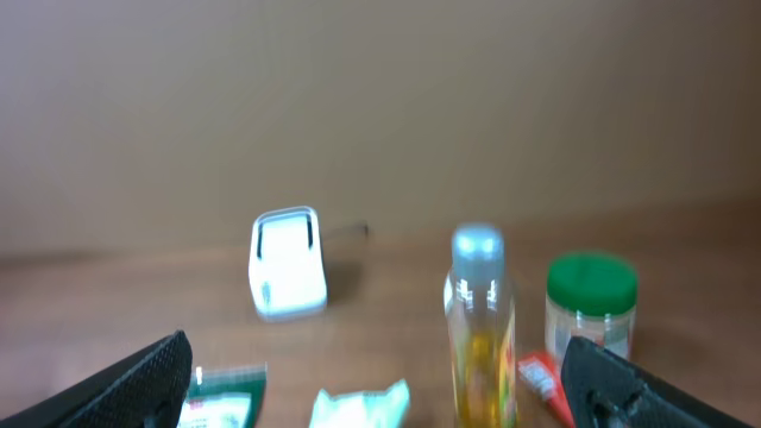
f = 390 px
Operator: Compare the depth of the green-lidded jar at 592,281 and the white-faced barcode scanner; which is closer to the camera?
Robot: the green-lidded jar
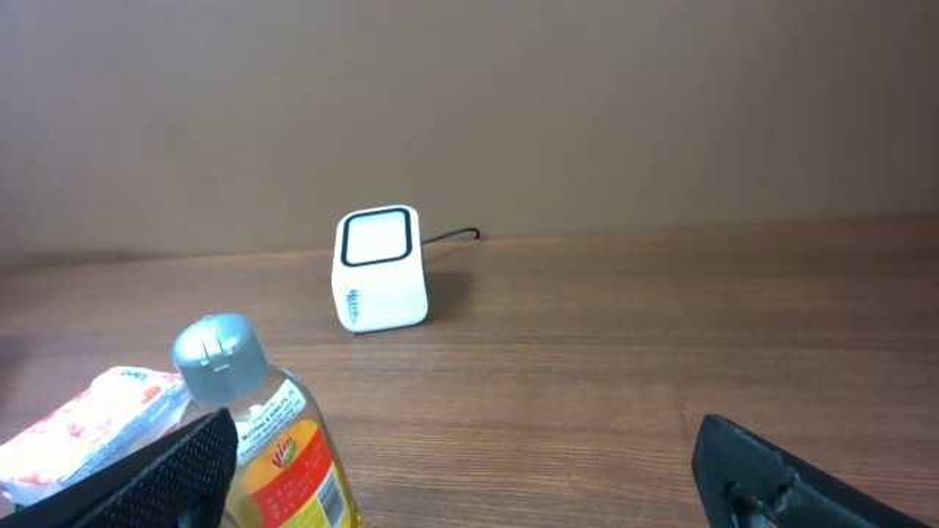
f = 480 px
Operator: Compare the depth of the bottle and the white-faced barcode scanner; which is closer to the camera?
Robot: the bottle
